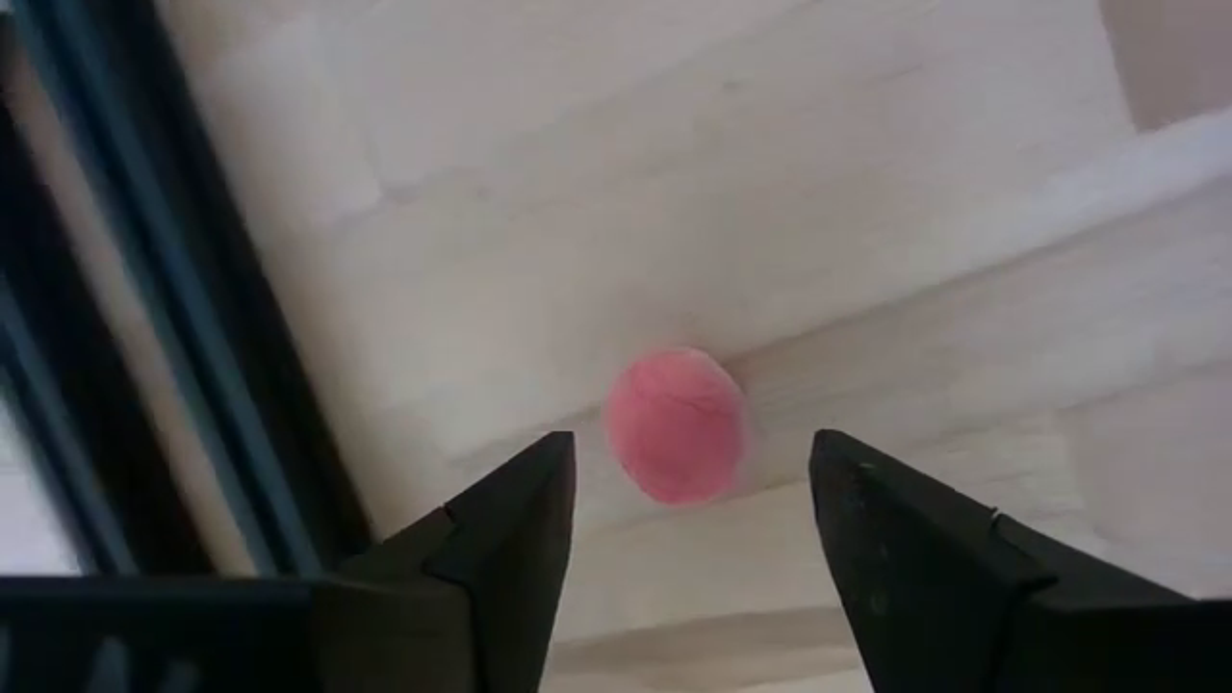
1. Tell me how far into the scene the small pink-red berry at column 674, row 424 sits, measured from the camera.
It's about 12.6 cm away.
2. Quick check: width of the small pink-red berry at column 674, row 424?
Somewhere near 2.9 cm.
